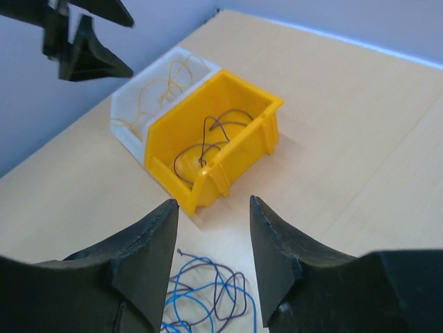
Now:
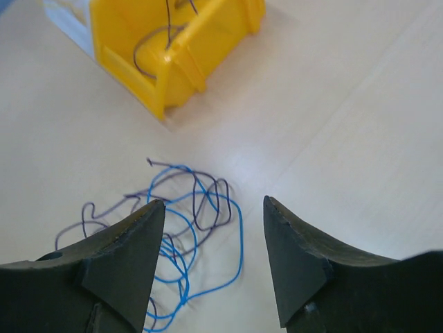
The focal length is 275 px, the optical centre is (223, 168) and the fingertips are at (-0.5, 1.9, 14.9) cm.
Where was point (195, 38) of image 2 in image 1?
[226, 158]
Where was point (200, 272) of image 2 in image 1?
out of view
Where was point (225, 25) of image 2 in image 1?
[248, 148]
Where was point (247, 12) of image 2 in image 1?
[265, 140]
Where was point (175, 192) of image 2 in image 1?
[197, 281]
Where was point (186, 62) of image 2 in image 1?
[217, 174]
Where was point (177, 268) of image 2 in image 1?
out of view
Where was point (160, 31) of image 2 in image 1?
[195, 146]
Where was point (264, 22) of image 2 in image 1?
[277, 146]
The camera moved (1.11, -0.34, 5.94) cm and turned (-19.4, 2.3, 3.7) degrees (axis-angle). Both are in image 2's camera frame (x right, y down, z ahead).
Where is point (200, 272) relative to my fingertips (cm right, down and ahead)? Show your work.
Match in image 1: out of view, so can't triangulate
Estimated depth ≈ 25.9 cm
Right of the camera = (x - centre x) × depth / focal length = (200 - 223) × 25.9 / 275 = -2.2 cm
Down from the camera = (y - centre y) × depth / focal length = (272 - 168) × 25.9 / 275 = 9.8 cm
Offset = (right, down, depth) - fingertips = (-2.2, 9.8, 25.9) - (-0.5, 1.9, 14.9) = (-1.7, 7.9, 11.0) cm
Is that point where the fingertips would close? no
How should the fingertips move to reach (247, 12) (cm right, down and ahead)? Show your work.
Match in image 1: (265, 140)
Lens distortion: small, but the point shifts too little to triangulate reliably
Estimated depth ≈ 26.3 cm
Right of the camera ≈ 2.4 cm
Down from the camera ≈ -15.1 cm
Offset = (right, down, depth) - fingertips = (2.4, -15.1, 26.3) - (-0.5, 1.9, 14.9) = (2.9, -17.0, 11.4) cm
Is that point where the fingertips would close? no
